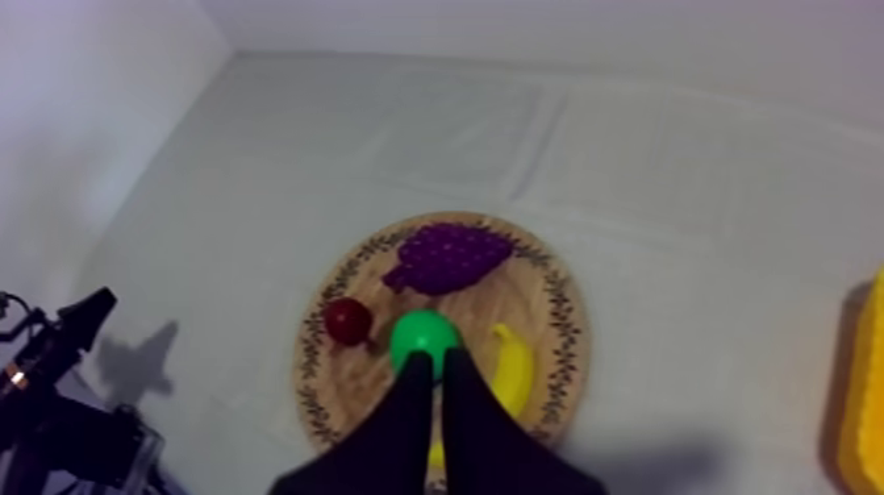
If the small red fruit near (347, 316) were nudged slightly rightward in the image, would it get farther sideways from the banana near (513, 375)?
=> no
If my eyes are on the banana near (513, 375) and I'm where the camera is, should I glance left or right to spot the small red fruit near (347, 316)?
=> left
